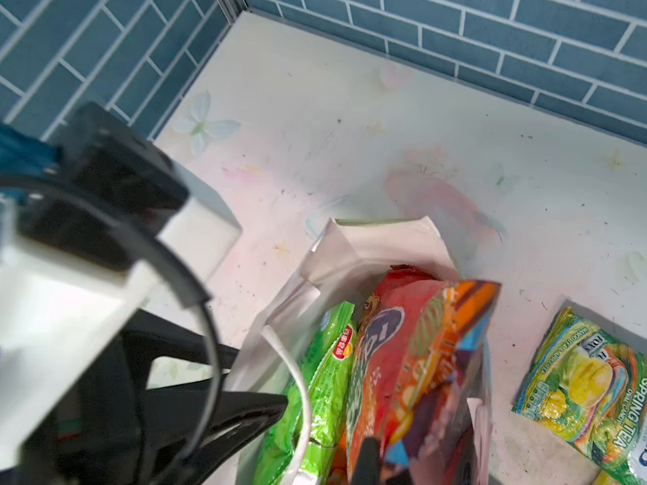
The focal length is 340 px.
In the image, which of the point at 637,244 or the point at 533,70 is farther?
the point at 533,70

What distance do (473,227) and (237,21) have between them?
1.781ft

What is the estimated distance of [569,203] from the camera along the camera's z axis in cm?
40.4

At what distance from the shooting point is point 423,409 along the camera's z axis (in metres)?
0.078

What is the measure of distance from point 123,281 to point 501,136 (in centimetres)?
49.7

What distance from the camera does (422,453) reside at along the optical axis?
0.077m

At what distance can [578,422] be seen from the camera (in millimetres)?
303

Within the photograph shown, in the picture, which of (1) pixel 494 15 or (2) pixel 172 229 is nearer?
(2) pixel 172 229

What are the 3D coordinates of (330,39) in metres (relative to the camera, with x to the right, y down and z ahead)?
(0.018, -0.322, 0.593)

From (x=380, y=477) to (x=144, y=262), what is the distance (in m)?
0.082

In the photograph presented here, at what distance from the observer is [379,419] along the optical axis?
0.085 metres

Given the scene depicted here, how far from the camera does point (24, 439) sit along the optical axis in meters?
0.099

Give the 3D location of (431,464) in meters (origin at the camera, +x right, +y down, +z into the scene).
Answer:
(0.029, 0.055, 0.083)

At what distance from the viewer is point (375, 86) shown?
21.05 inches

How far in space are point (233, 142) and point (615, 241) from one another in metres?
0.559

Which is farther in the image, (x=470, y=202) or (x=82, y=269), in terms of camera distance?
(x=470, y=202)

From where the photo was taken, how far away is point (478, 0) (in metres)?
0.410

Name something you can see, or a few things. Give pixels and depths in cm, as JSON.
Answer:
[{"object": "large red packet", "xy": [418, 352], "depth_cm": 8.9}]
